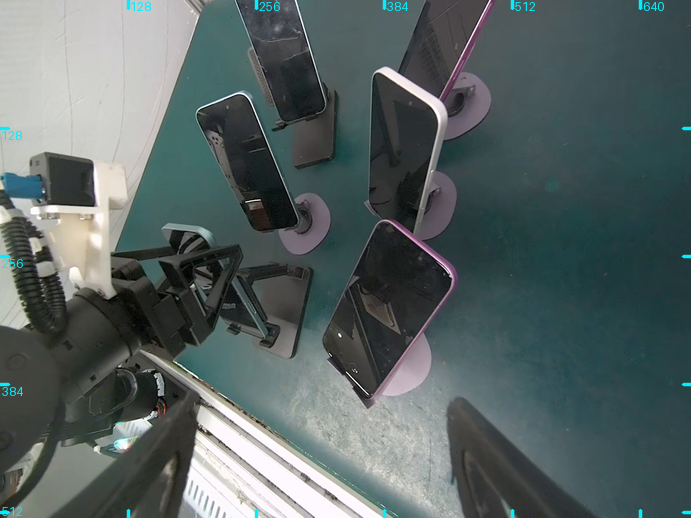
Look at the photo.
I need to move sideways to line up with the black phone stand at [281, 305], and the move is 50 mm to the left.
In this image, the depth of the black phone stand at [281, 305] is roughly 398 mm.
